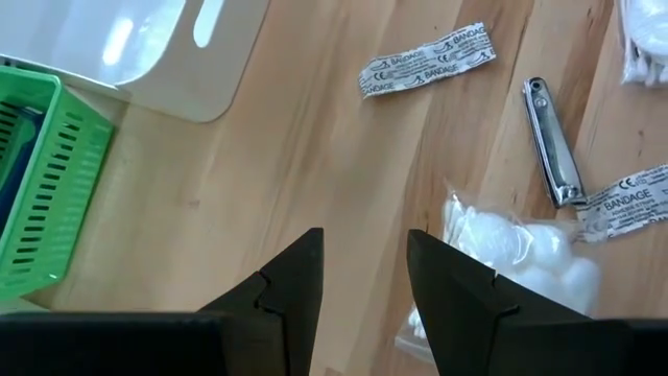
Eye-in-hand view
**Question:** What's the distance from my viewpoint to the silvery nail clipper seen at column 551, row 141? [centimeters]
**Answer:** About 19.3 centimeters.

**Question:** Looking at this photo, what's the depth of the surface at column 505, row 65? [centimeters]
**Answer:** About 21.3 centimeters.

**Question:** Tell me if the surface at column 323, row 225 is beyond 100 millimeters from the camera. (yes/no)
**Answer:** Yes.

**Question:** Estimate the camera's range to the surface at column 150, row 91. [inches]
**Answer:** About 7.4 inches.

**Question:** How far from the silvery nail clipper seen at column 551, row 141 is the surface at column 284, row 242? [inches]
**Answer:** About 6.8 inches.

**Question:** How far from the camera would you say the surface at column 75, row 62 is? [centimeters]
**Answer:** About 27.5 centimeters.

